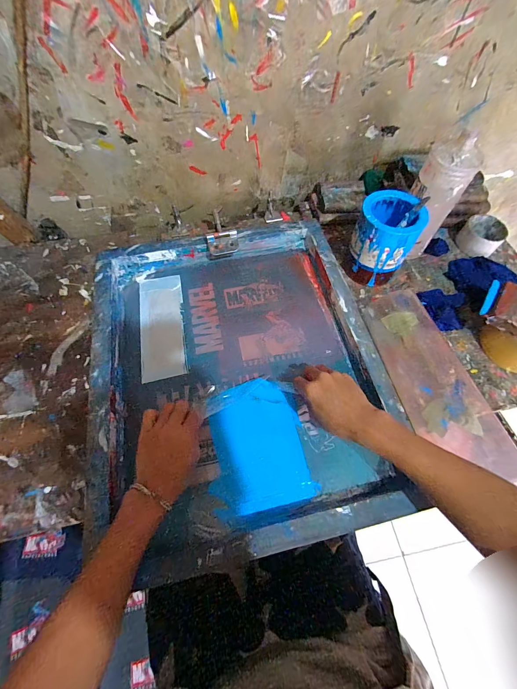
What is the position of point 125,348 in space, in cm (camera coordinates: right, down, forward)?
(-23.5, 0.7, 52.7)

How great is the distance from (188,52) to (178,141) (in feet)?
0.435

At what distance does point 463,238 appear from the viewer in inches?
26.01

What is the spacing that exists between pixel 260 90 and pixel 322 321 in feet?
1.382

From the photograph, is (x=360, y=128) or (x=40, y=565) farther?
(x=360, y=128)

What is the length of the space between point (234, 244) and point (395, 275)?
33.4 centimetres

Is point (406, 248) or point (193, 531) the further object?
point (406, 248)

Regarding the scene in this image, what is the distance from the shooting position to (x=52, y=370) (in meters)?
0.515

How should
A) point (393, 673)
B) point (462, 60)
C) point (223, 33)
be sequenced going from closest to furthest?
point (393, 673) → point (223, 33) → point (462, 60)

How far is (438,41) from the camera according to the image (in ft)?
1.680

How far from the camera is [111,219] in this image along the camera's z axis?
68.5cm

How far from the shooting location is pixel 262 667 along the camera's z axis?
0.361 metres

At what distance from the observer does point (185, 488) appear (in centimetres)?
41.1

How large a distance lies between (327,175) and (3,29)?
583 mm

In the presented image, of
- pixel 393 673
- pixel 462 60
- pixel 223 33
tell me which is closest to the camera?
pixel 393 673

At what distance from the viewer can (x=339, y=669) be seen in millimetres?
360

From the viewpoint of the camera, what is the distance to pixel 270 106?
1.795ft

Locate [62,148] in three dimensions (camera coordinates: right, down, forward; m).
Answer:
(-0.360, -0.360, 0.549)

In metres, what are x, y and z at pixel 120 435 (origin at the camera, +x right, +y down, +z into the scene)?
(-0.210, 0.138, 0.454)

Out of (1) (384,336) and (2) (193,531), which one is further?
(1) (384,336)

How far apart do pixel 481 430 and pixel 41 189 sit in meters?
0.915

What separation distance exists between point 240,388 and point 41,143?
1.843ft

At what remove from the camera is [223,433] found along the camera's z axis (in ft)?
1.507
